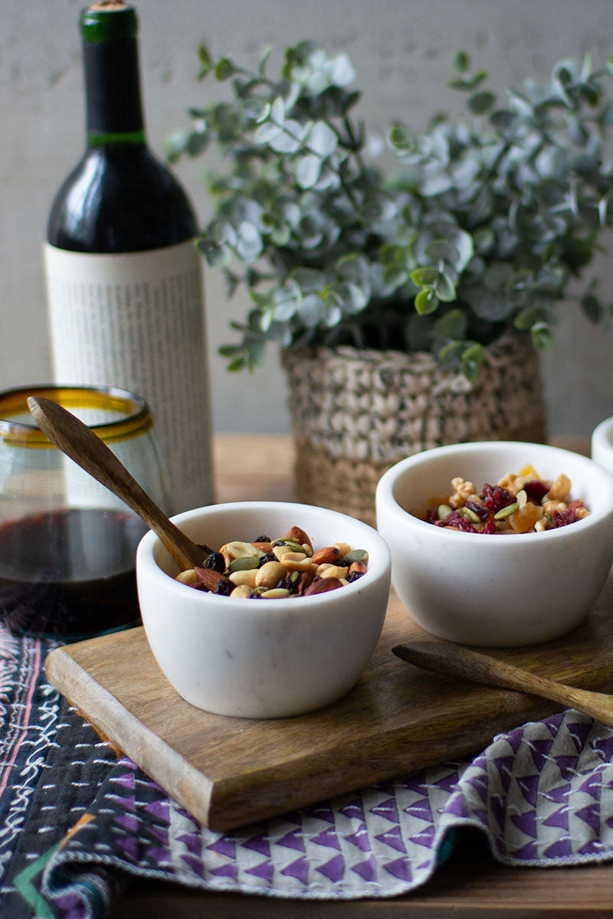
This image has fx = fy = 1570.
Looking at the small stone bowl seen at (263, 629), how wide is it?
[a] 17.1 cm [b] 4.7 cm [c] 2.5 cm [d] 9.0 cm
d

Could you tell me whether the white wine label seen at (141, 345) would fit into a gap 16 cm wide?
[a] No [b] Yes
b

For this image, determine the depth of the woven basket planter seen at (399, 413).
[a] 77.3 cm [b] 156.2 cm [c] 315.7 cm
a

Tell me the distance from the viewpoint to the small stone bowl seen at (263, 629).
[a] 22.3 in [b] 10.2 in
a

